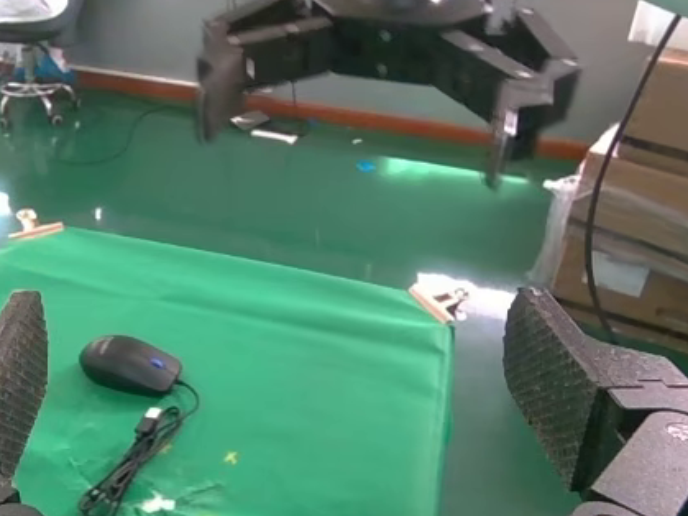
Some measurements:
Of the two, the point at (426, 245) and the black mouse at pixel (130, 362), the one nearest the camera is the black mouse at pixel (130, 362).
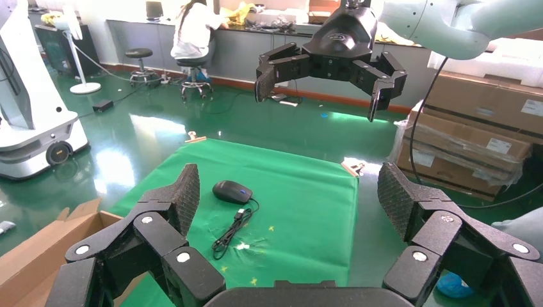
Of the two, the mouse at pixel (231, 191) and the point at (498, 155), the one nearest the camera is the mouse at pixel (231, 191).
